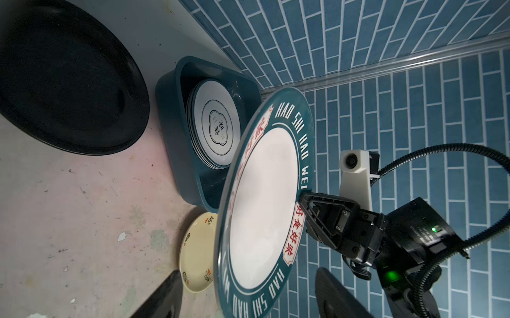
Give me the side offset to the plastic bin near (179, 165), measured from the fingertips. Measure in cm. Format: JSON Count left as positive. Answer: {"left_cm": 11.1}
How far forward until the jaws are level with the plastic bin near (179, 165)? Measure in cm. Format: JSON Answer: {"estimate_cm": 21.3}
